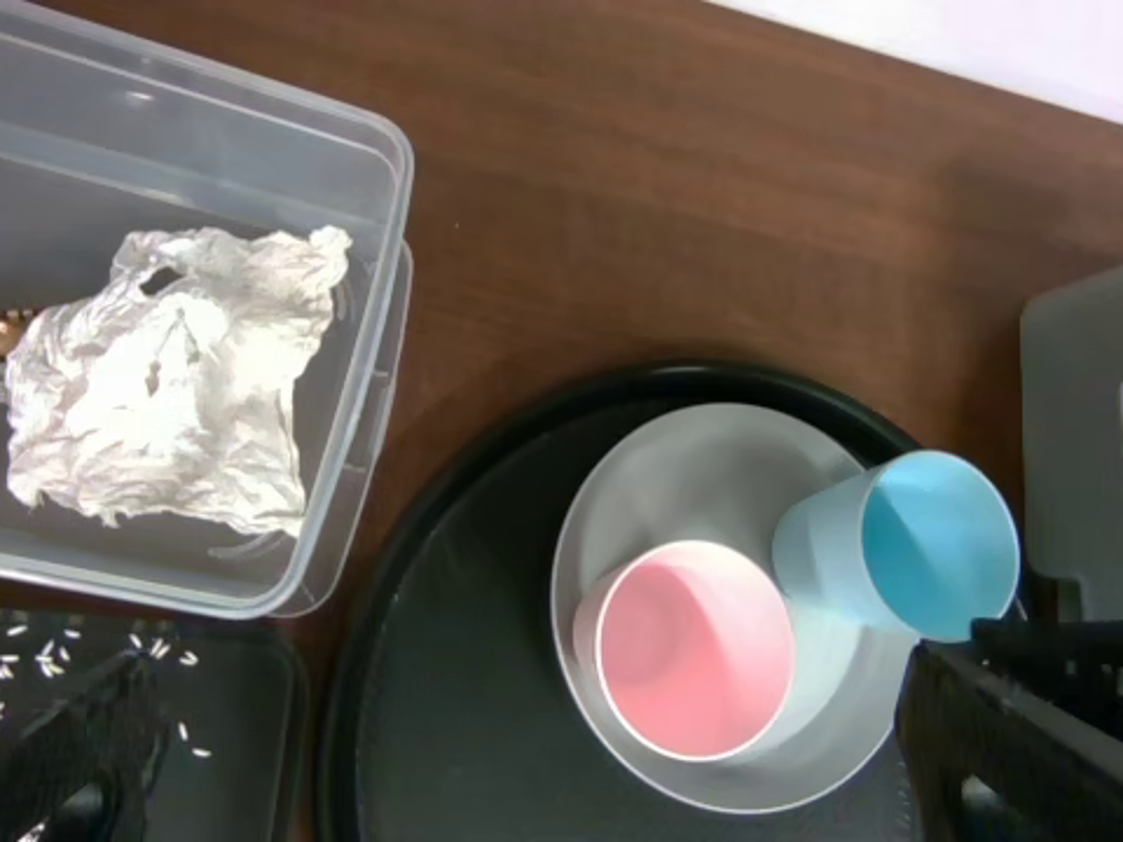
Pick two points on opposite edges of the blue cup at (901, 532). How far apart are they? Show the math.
Physical size ≈ 7.7 cm
Edges: (881, 628), (918, 452)
Size in pixels = √((918 − 881)² + (628 − 452)²) = 180 px
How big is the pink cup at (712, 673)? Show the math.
Physical size ≈ 7.6 cm
Edges: (632, 563), (759, 737)
Size in pixels = √((759 − 632)² + (737 − 563)²) = 215 px
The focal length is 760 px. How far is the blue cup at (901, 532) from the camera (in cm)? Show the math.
Distance = focal length × physical size ÷ size in pixels = 760 × 7.7 ÷ 180 = 32.5 cm
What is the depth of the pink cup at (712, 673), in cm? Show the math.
Distance = focal length × physical size ÷ size in pixels = 760 × 7.6 ÷ 215 = 26.9 cm
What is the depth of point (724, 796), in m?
0.338
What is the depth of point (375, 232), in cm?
36.1
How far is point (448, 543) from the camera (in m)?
0.351
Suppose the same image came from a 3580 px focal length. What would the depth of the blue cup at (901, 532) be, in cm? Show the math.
Distance = focal length × physical size ÷ size in pixels = 3580 × 7.7 ÷ 180 = 153.1 cm
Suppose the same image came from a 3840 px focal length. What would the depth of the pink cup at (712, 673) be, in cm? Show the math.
Distance = focal length × physical size ÷ size in pixels = 3840 × 7.6 ÷ 215 = 135.7 cm
